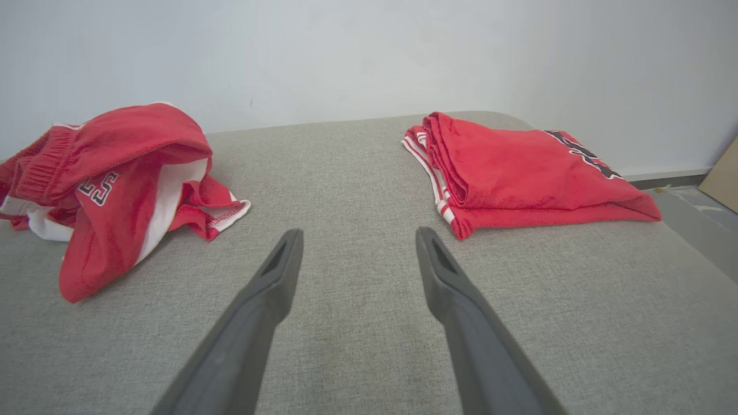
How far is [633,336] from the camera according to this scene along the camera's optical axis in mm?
174

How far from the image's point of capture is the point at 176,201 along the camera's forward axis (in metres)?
0.233

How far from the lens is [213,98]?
1.818 ft

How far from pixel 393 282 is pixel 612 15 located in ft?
2.424

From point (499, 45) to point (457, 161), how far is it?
1.516 feet

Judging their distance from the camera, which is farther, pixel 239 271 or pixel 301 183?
pixel 301 183

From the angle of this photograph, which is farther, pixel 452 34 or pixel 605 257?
pixel 452 34

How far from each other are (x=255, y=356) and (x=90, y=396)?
0.176 m

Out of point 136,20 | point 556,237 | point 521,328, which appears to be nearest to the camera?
point 521,328

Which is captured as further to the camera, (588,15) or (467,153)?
(588,15)

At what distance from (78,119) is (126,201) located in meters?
0.566

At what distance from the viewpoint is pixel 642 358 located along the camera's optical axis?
164 mm

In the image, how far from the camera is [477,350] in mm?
66

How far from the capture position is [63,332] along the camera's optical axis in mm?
180

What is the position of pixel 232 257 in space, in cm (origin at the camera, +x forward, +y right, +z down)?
(22.0, -10.7, 2.2)

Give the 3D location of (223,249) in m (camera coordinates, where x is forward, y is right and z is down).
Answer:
(0.226, -0.117, 0.017)

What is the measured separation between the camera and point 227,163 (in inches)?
12.89

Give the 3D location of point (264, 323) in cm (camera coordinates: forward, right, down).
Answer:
(7.6, -2.8, 2.6)

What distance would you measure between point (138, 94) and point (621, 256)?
776 millimetres

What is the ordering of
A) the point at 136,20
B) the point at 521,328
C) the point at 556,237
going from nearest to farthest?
the point at 521,328, the point at 556,237, the point at 136,20

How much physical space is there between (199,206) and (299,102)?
0.409 meters

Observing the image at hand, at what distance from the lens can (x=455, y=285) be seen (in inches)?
3.28

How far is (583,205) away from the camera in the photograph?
248 millimetres
